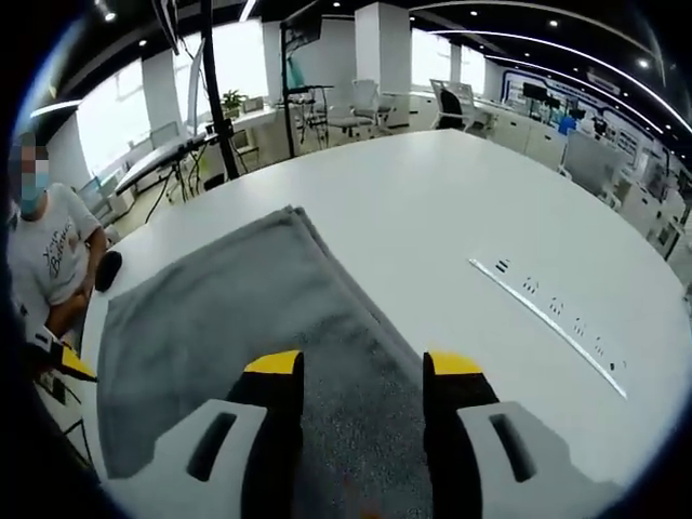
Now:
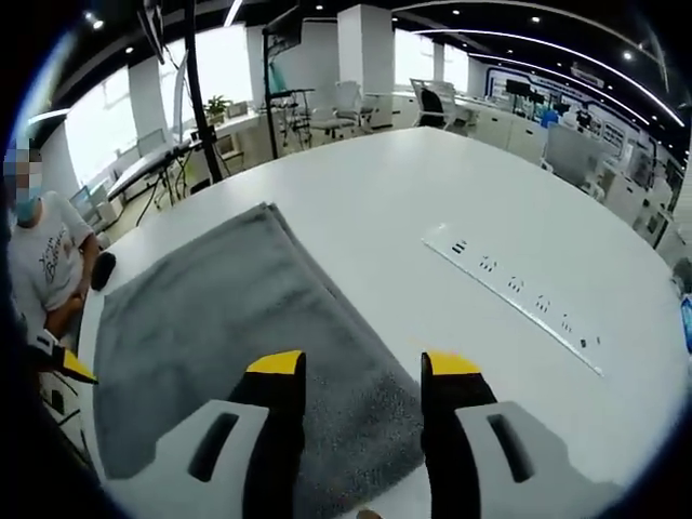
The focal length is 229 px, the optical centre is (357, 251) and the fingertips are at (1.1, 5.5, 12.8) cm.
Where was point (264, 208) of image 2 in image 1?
[290, 211]
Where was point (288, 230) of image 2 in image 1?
[317, 238]
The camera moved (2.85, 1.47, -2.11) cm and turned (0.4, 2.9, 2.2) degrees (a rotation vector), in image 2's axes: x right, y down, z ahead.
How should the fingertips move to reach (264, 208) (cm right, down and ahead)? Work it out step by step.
In image 1: (290, 211)
Lens distortion: too large to triangulate
Depth by eye ≈ 31.5 cm
Right of the camera ≈ -13.9 cm
Down from the camera ≈ -6.4 cm
Offset = (right, down, depth) - fingertips = (-13.9, -6.4, 31.5) - (1.1, 5.5, 12.8) = (-15.0, -11.9, 18.7) cm
Would closing now pinch that exact spot? no
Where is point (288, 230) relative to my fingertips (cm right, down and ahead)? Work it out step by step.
In image 1: (317, 238)
Lens distortion: too large to triangulate
Depth by eye ≈ 29.7 cm
Right of the camera ≈ -9.4 cm
Down from the camera ≈ -2.8 cm
Offset = (right, down, depth) - fingertips = (-9.4, -2.8, 29.7) - (1.1, 5.5, 12.8) = (-10.5, -8.3, 16.9) cm
Would closing now pinch that exact spot? no
